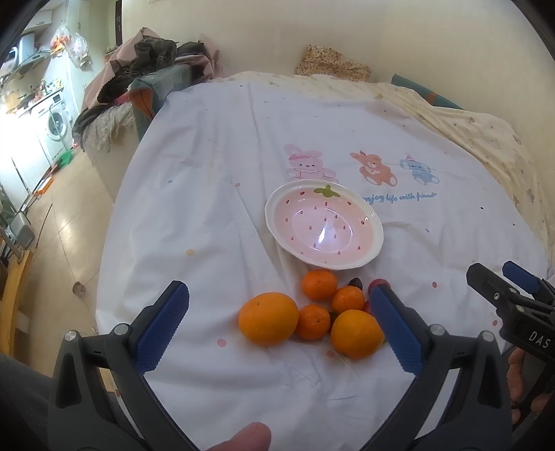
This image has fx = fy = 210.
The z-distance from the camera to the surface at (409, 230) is 13.7 in.
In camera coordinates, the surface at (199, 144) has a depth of 17.6 in.
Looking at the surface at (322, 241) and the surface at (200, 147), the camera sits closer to the surface at (322, 241).
